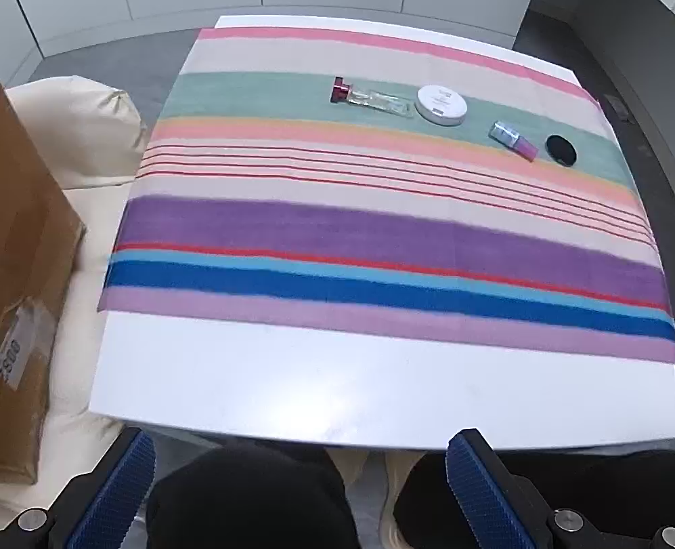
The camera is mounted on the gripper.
measured depth of the spot at pixel x=418, y=10:
1.286 metres.
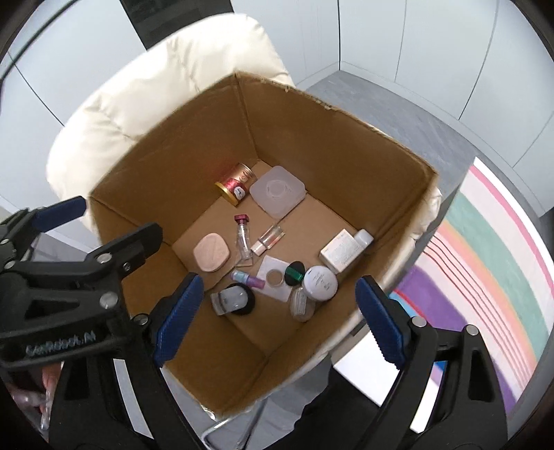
measured depth of the spot at pixel x=257, y=46:
0.316 metres.
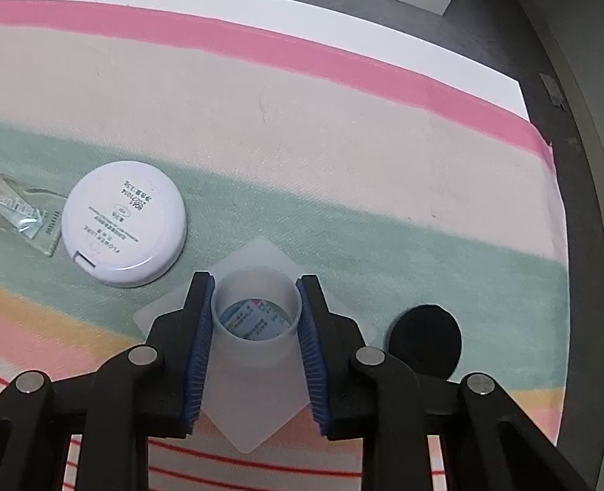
measured depth of the spot at pixel x=470, y=285:
0.202 metres.
